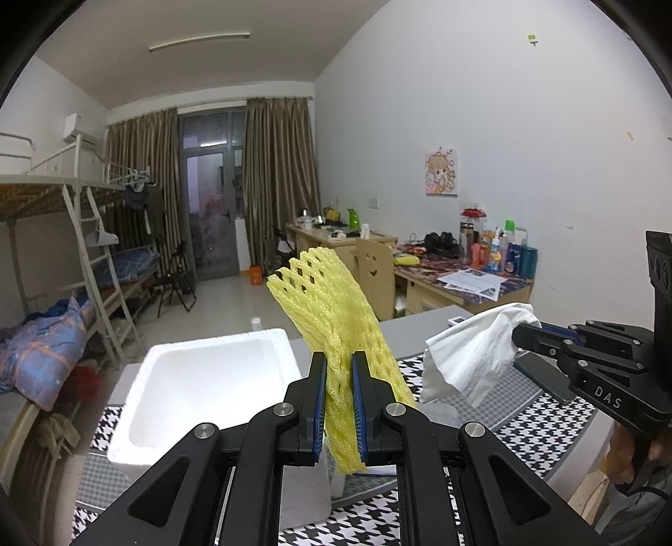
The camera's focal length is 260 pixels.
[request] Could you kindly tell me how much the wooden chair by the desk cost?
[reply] Sorry, the photo can't tell me its price.
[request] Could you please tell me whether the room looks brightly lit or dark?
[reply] Fairly brightly lit
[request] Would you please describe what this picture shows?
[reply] A wide-angle view of a dormitory-style room shows a gripper holding yellow foam netting above a table, with a bunk bed, desks and curtains behind.
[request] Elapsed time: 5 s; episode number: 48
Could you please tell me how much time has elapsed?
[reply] The elapsed time is 5 s.
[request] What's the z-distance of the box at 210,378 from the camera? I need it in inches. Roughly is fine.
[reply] 10
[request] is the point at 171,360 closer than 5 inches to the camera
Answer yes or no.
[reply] no
